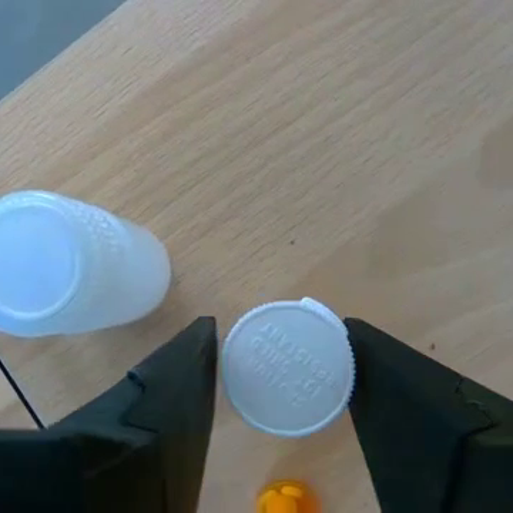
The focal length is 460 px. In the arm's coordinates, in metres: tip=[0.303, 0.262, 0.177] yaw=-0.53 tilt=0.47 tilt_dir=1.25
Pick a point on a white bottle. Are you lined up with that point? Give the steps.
White bottle: at (57, 267)
Spot straight below the gripper: (287, 340)
Gap right in the image ≈ -0.048 m
Gap up in the image ≈ 0.016 m
Image right, in the arm's axes = (cos(yaw), sin(yaw)) = (cos(-0.53), sin(-0.53)) = (0.863, -0.506)
Image up, in the arm's axes = (-sin(yaw), cos(yaw)) = (0.506, 0.863)
Move = gap right * image right + gap up * image up = -0.048 * (0.863, -0.506) + 0.016 * (0.506, 0.863) = (-0.033, 0.038) m
Goal = tip + move = (0.303, 0.262) + (-0.033, 0.038) = (0.270, 0.300) m
Length of the move = sqrt((-0.033)^2 + 0.038^2) = 0.050 m
Lined up (within 0.02 m)? 0.050 >= 0.02, so no
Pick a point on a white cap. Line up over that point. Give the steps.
White cap: at (284, 366)
Spot straight below the gripper: (287, 340)
Gap right in the image ≈ 0.000 m
Gap up in the image ≈ -0.004 m
Image right, in the arm's axes = (cos(yaw), sin(yaw)) = (cos(-0.53), sin(-0.53)) = (0.863, -0.506)
Image up, in the arm's axes = (-sin(yaw), cos(yaw)) = (0.506, 0.863)
Move = gap right * image right + gap up * image up = 0.000 * (0.863, -0.506) + (-0.004) * (0.506, 0.863) = (-0.002, -0.003) m
Goal = tip + move = (0.303, 0.262) + (-0.002, -0.003) = (0.301, 0.259) m
Length of the move = sqrt((-0.002)^2 + (-0.003)^2) = 0.004 m
Already lined up (within 0.02 m)? 0.004 < 0.02, so yes
